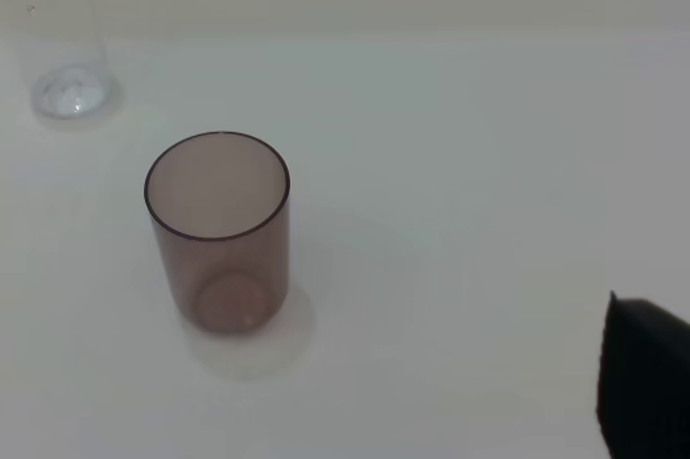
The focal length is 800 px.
I need the width of the mauve cup @ (217, 189).
(a) 0.10 m (b) 0.06 m
Answer:
b
Can you estimate how long the mauve cup @ (217, 189) is?
(a) 0.04 m (b) 0.06 m (c) 0.02 m (d) 0.10 m
Answer:
d
Along the viewing direction, how far away is the mauve cup @ (217, 189)?
(a) 0.28 m (b) 0.42 m
Answer:
b
